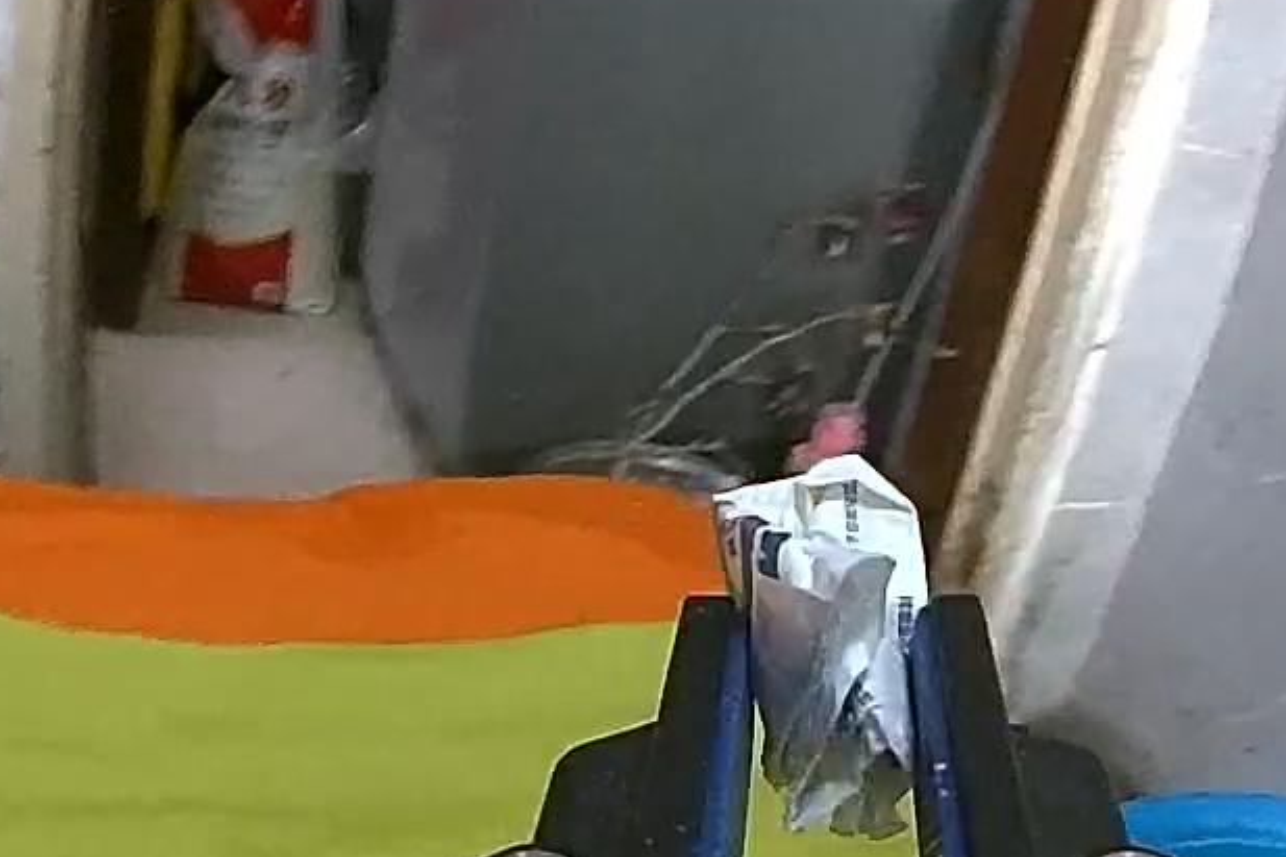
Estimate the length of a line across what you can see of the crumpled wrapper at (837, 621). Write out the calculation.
Actual span ≈ 3.7 cm
Opposite edges: (808, 470), (880, 837)
Apparent span = √((880 − 808)² + (837 − 470)²) = 374 px
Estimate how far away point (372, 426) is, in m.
1.365
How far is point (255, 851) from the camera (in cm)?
22.1
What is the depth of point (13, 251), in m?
0.611
